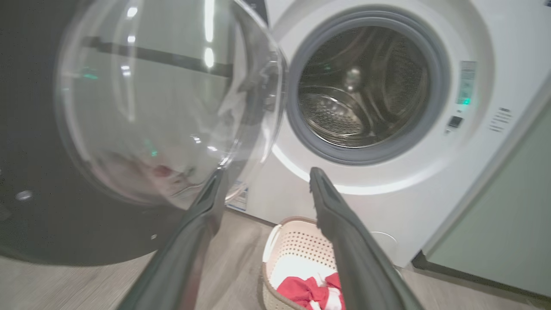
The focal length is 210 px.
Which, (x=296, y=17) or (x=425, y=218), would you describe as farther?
(x=425, y=218)

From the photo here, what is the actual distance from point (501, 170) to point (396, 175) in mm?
208

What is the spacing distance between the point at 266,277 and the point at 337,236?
17.04 inches

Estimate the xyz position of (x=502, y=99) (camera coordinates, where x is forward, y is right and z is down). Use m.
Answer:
(0.373, 0.425, -0.089)

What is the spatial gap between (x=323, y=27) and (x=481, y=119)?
0.361 metres

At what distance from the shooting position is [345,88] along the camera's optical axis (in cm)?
80.1

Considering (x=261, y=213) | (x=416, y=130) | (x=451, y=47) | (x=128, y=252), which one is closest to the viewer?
(x=128, y=252)

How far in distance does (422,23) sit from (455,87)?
0.464ft

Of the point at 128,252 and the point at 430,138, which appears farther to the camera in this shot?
the point at 430,138

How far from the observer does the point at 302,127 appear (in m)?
0.547

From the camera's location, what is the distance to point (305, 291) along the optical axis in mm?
459

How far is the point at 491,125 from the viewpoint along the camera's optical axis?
1.303 ft

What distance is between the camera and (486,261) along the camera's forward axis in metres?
0.545

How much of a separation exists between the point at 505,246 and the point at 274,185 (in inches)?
24.61

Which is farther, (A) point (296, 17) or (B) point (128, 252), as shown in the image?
(A) point (296, 17)

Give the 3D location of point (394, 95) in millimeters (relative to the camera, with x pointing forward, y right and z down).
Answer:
(710, 407, -177)

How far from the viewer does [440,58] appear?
15.43 inches

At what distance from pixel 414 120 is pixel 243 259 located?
1.918 ft

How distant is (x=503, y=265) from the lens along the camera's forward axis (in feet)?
1.758

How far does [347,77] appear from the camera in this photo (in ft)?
2.553

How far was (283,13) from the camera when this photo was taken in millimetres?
427

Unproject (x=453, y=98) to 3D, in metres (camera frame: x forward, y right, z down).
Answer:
(0.414, 0.362, -0.098)

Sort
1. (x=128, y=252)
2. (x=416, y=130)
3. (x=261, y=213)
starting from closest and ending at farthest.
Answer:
(x=128, y=252), (x=416, y=130), (x=261, y=213)
